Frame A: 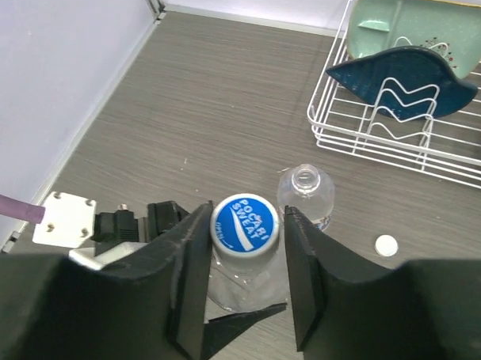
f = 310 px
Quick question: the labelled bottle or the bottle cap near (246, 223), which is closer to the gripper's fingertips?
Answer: the bottle cap
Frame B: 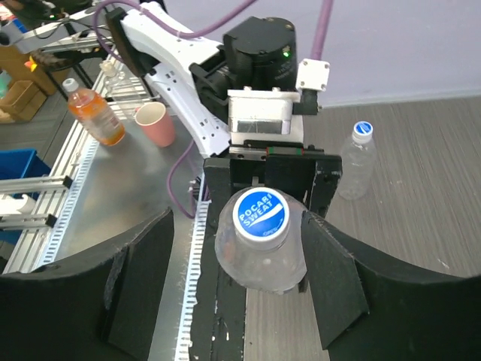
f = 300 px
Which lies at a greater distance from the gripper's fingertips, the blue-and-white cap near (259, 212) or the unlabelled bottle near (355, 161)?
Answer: the unlabelled bottle
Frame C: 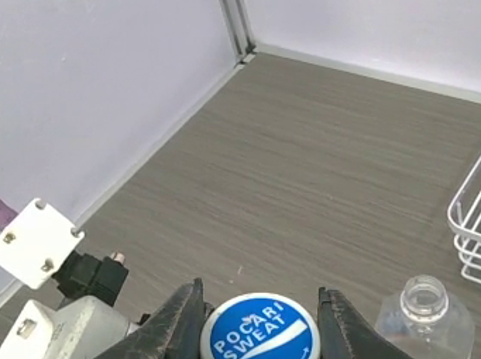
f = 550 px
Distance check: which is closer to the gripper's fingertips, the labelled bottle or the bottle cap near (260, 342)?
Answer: the bottle cap
